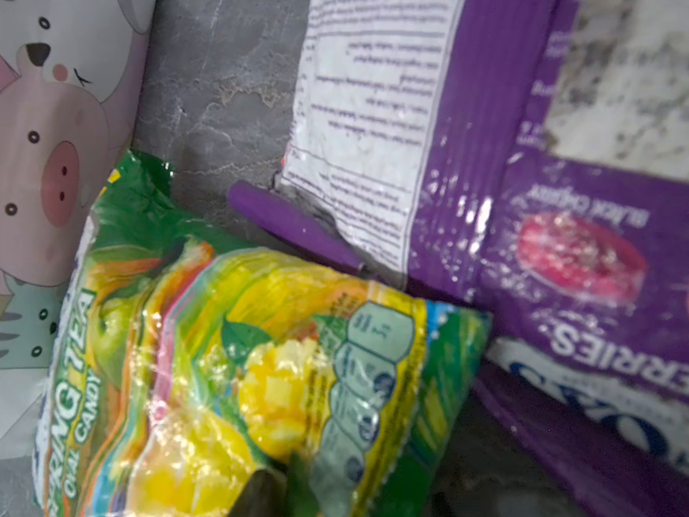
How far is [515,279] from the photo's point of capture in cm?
6.9

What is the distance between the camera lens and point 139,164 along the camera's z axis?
0.476 ft

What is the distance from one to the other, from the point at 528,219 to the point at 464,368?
0.026 meters

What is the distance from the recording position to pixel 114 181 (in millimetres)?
142

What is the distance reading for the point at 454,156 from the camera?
0.072 m

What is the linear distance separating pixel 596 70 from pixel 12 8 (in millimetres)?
161

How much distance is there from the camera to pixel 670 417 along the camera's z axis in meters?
0.062

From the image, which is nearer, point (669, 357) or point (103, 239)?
point (669, 357)

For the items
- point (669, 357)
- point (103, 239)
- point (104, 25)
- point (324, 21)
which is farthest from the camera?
point (104, 25)

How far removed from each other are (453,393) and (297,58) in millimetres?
116

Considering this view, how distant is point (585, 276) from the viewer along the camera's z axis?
63 mm

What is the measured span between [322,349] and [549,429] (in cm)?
4.3

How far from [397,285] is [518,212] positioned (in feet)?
0.093

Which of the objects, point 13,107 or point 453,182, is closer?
point 453,182

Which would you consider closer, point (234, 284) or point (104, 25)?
point (234, 284)

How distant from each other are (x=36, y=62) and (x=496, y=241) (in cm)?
15.2

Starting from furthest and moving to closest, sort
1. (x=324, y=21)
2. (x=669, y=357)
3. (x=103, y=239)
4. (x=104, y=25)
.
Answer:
(x=104, y=25), (x=103, y=239), (x=324, y=21), (x=669, y=357)

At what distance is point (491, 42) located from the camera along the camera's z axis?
0.066 meters

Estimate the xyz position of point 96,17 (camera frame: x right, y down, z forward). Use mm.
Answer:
(-94, -85, 154)

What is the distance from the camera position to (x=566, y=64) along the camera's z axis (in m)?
0.060

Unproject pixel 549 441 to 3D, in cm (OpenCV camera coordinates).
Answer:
(3.6, 3.0, 7.4)

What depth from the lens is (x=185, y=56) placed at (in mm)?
176

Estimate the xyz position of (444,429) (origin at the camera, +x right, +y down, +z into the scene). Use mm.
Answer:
(18, 29, 76)
